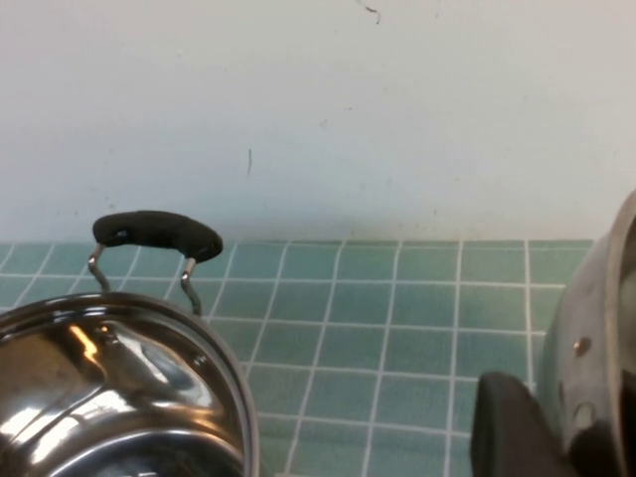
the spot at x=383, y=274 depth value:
493 mm
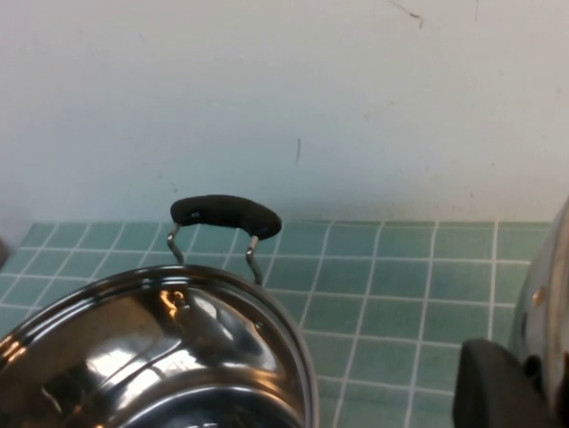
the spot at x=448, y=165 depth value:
511 mm
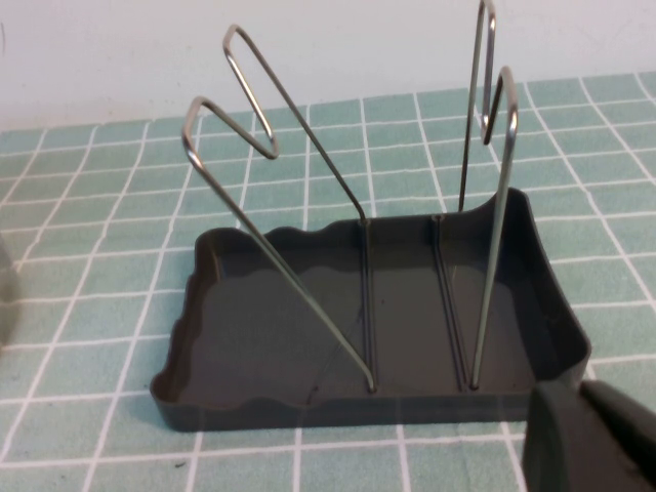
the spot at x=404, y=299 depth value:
440 mm
